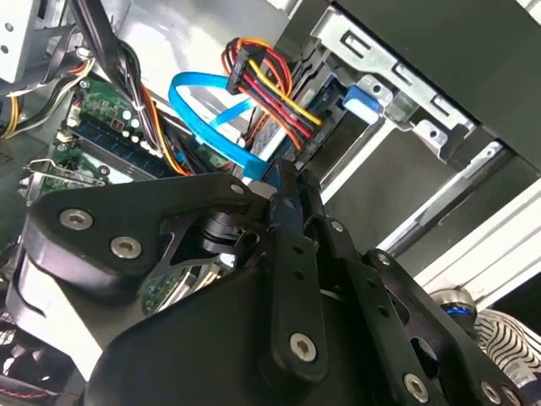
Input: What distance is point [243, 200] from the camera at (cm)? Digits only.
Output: 10.8
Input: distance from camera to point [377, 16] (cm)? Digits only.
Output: 11.9
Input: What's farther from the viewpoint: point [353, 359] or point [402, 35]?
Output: point [402, 35]
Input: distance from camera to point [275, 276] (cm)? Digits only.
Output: 7.7
